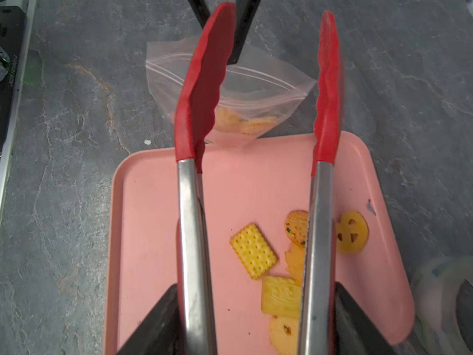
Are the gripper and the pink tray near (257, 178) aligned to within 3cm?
no
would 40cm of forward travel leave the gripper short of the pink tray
no
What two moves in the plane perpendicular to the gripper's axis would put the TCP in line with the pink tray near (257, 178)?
0.3cm left / 7.1cm down
